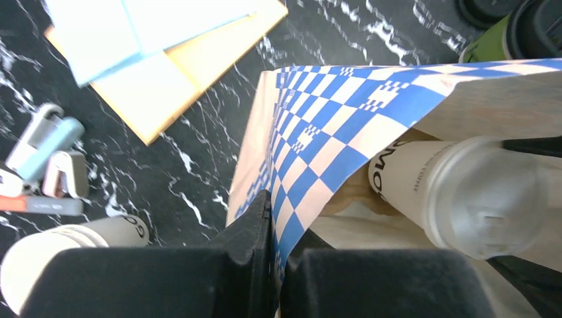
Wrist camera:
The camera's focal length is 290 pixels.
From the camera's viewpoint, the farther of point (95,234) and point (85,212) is point (85,212).
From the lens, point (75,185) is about 38cm away.
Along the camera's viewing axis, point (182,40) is 38cm out.
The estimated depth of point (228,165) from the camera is 40cm.
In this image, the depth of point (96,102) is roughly 40cm.
